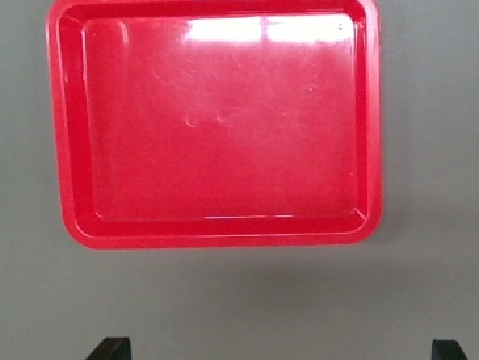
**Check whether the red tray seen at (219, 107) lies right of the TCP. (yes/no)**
No

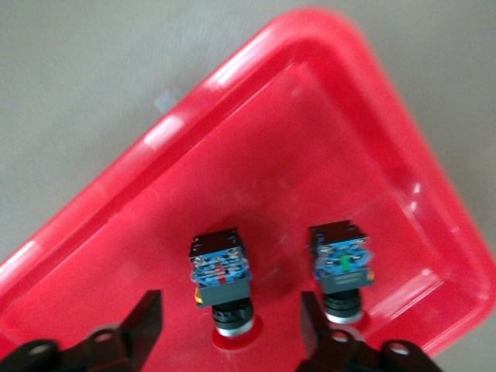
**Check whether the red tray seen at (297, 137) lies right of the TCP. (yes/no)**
Yes

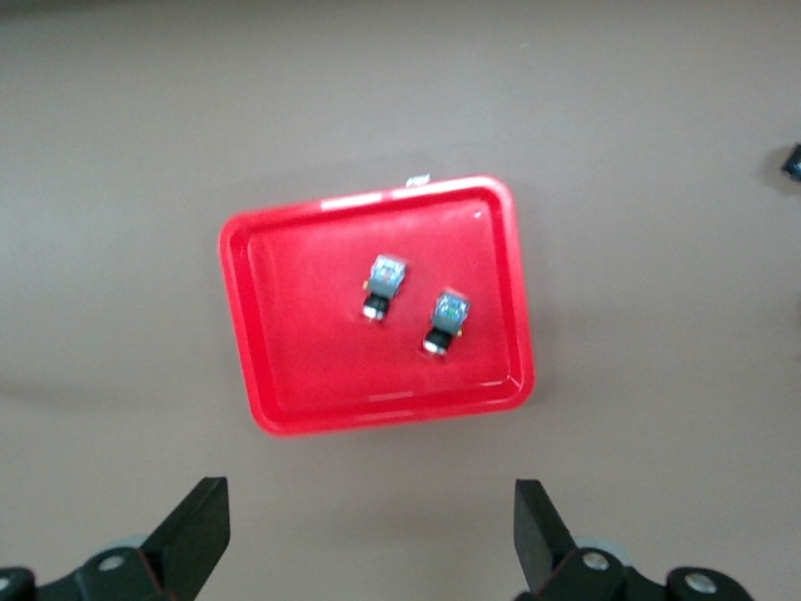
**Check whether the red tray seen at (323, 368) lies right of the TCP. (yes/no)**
No

